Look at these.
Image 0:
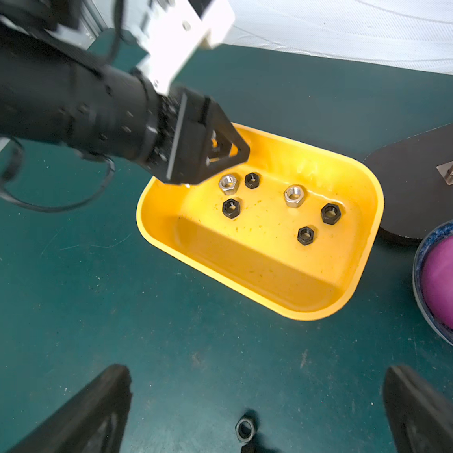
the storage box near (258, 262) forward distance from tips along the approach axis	20.5 cm.
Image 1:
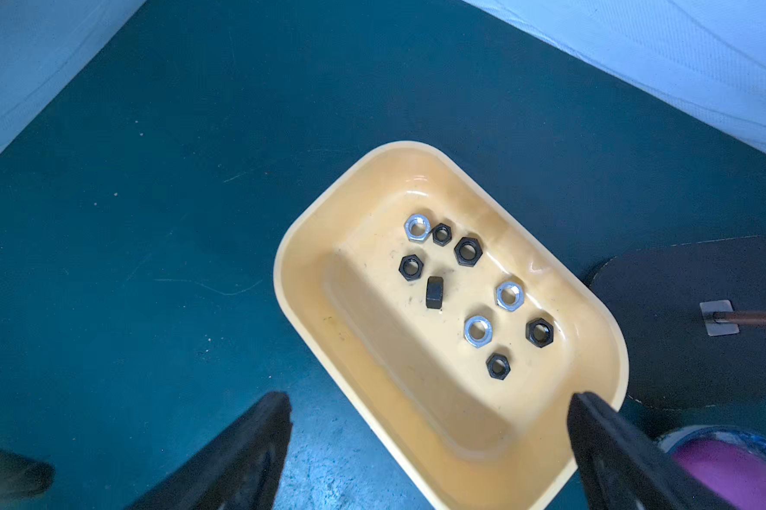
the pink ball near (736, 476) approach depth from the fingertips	3.6 cm.
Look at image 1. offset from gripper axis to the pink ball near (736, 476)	Right 18.5 cm, down 10.3 cm.
